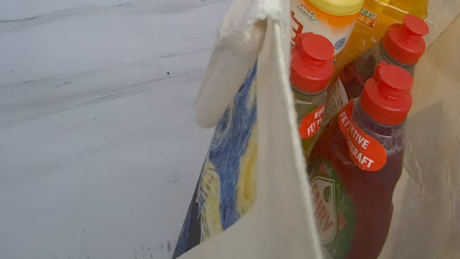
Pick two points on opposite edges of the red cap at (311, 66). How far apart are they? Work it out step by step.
Actual size ≈ 3.4 cm
Edge pixels: (311, 93), (313, 33)
Apparent size = √((313 − 311)² + (93 − 33)²) = 60 px
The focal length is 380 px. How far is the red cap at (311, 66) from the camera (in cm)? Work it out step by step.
Distance = focal length × actual size ÷ apparent size = 380 × 3.4 ÷ 60 = 21.5 cm
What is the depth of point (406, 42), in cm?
26.9
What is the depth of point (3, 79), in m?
0.397
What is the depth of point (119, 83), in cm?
43.1
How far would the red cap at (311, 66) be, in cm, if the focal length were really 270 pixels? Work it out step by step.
Distance = focal length × actual size ÷ apparent size = 270 × 3.4 ÷ 60 = 15.3 cm
